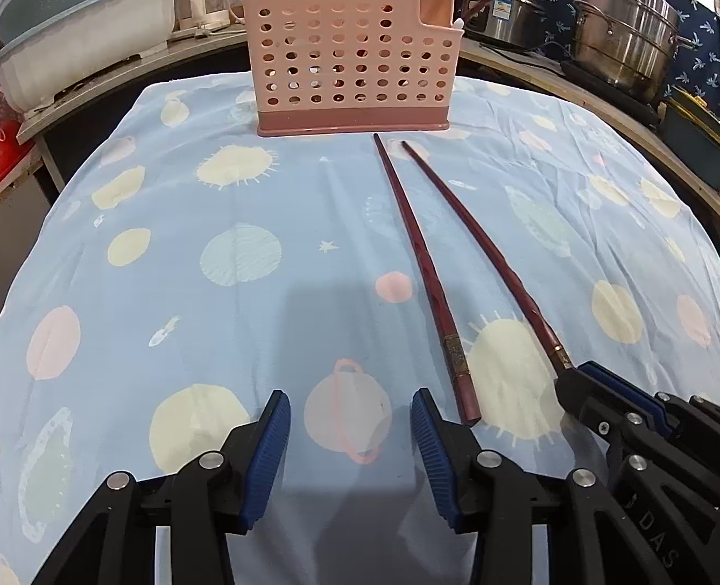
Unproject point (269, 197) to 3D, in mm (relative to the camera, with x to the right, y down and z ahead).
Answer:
(-59, -62, 205)

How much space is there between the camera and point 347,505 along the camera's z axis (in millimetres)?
99

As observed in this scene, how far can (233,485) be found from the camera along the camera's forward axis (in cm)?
6.9

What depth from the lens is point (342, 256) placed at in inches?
6.90

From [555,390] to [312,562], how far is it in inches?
4.92

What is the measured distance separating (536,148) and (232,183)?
28.6 centimetres

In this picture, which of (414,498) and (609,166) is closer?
(414,498)

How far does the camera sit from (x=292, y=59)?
21.8 cm

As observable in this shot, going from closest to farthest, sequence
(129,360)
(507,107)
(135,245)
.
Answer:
(129,360) → (135,245) → (507,107)

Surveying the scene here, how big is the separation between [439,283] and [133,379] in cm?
15.6

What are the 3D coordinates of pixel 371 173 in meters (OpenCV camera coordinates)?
(0.009, -0.086, 0.227)

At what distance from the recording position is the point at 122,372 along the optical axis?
12.4 centimetres

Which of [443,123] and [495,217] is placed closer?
[495,217]

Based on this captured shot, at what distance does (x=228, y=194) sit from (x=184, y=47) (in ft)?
1.68

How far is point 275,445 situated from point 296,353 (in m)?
0.05

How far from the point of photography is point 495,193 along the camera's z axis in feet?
0.73

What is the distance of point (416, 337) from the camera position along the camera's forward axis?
146mm

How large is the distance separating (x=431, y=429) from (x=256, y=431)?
0.05 metres

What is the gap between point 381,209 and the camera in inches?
7.92

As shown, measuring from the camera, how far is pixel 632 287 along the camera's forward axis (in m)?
0.17

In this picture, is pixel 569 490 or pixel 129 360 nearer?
pixel 569 490

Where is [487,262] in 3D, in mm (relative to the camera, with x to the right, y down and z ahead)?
(72, -17, 177)

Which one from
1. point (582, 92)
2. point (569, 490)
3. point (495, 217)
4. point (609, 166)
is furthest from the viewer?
point (582, 92)
